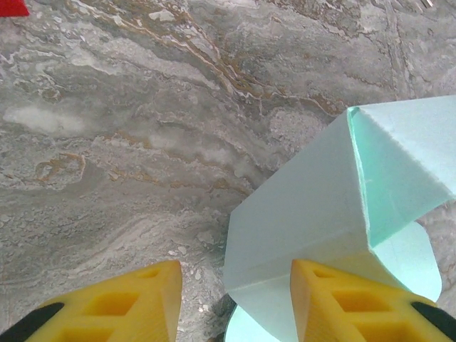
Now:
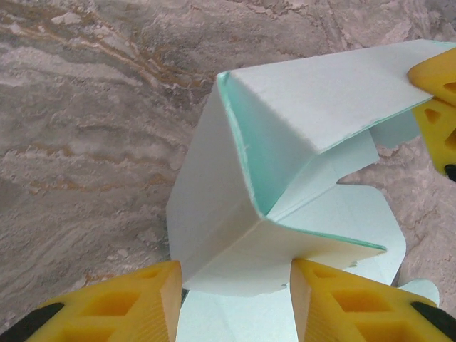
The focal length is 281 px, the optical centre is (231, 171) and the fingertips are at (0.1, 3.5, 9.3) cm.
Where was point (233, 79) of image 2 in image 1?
[361, 114]
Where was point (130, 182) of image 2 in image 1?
[197, 183]
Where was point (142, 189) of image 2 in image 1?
[207, 192]
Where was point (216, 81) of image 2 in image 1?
[345, 113]
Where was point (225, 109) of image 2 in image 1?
[351, 141]
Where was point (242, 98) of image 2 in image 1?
[368, 134]
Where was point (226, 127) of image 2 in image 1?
[349, 159]
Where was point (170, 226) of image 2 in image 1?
[233, 232]
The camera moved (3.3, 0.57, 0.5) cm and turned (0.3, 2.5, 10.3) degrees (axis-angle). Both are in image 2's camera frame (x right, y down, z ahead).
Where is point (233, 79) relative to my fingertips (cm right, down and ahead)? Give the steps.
In image 1: (361, 114)
Lens distortion: small
With the camera's turn undone = (361, 114) rotated by (-0.3, -2.5, -10.3) degrees = (335, 96)
Parallax in x = 335 - 233 = 102 px
Pixels from centre = 335 - 231 = 104 px
Depth = (focal length × move right - pixels from centre × move ahead) / parallax = (281 × 3.3 - 104 × 0.5) / 102 = (927.3 - 52) / 102 = 875.3 / 102 = 8.6 cm
Right of the camera = (x - centre x) × depth / focal length = (233 - 231) × 8.6 / 281 = 0.1 cm
Down from the camera = (y - centre y) × depth / focal length = (79 - 171) × 8.6 / 281 = -2.8 cm
From the fingertips = (right, down, depth) - fingertips = (0.1, -2.8, 8.6) - (0.1, 3.5, 9.3) = (0.0, -6.3, -0.7) cm
If I closed now, would that point be between the fingertips? no
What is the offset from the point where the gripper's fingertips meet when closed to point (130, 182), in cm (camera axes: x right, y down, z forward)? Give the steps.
In image 1: (197, 183)
Lens distortion: small
With the camera's turn undone = (197, 183) rotated by (-0.3, -2.5, -10.3) degrees = (187, 192)
Parallax in x = 187 - 130 = 57 px
Pixels from centre = 187 - 231 = -44 px
Depth = (focal length × move right - pixels from centre × move ahead) / parallax = (281 × 3.3 - (-44) × 0.5) / 57 = (927.3 - (-22)) / 57 = 949.3 / 57 = 16.7 cm
Right of the camera = (x - centre x) × depth / focal length = (130 - 231) × 16.7 / 281 = -6.0 cm
Down from the camera = (y - centre y) × depth / focal length = (182 - 171) × 16.7 / 281 = 0.7 cm
From the fingertips = (right, down, depth) - fingertips = (-6.0, 0.7, 16.7) - (0.1, 3.5, 9.3) = (-6.1, -2.8, 7.4) cm
If I closed now, would that point be between the fingertips? no
